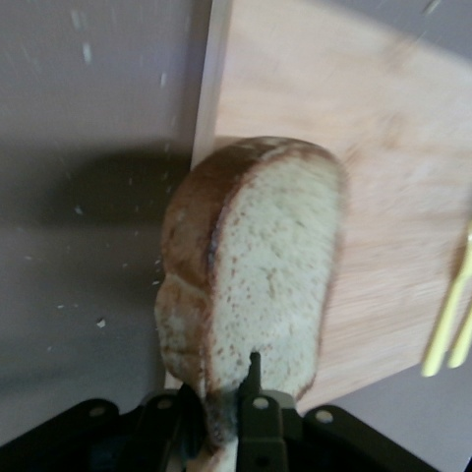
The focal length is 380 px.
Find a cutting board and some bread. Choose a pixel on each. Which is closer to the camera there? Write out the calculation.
Cutting board: pixel (316, 73), depth ≈ 16.7 cm
Bread: pixel (250, 230), depth ≈ 12.4 cm
Compare the depths: 12.4 < 16.7
Closer to the camera: bread
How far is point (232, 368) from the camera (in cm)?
13.2
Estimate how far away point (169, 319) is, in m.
0.12
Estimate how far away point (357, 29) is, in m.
0.17
